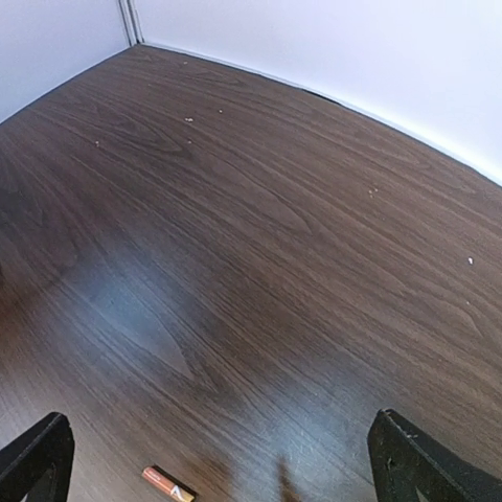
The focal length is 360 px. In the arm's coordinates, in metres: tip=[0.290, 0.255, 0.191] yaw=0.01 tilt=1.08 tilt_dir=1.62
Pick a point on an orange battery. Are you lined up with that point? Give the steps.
Orange battery: at (154, 475)
Spot straight below the gripper: (244, 467)
Gap right in the image ≈ -0.067 m
Gap up in the image ≈ -0.007 m
Image right, in the arm's axes = (cos(yaw), sin(yaw)) = (cos(0.01), sin(0.01)) = (1.000, 0.010)
Image up, in the arm's axes = (-sin(yaw), cos(yaw)) = (-0.010, 1.000)
Move = gap right × image right + gap up × image up = -0.067 × (1.000, 0.010) + (-0.007) × (-0.010, 1.000) = (-0.067, -0.008) m
New position = tip + move = (0.290, 0.255) + (-0.067, -0.008) = (0.223, 0.247) m
Distance to move = √((-0.067)² + (-0.008)²) = 0.067 m
Lined up (within 0.02 m)? 0.067 ≥ 0.02, so no
